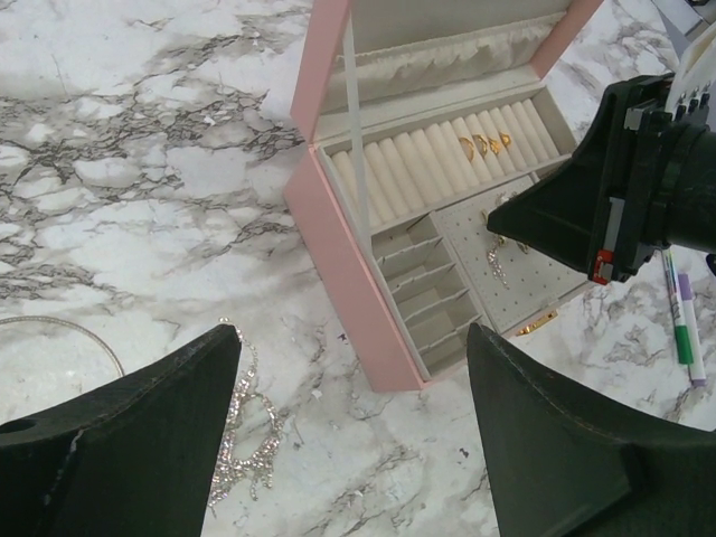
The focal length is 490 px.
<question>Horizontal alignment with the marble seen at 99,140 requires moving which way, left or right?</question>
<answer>left</answer>
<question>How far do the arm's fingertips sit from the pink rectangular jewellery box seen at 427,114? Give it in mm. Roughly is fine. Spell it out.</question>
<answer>two hundred forty-nine millimetres</answer>
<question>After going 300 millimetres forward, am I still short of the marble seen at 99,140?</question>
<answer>nope</answer>
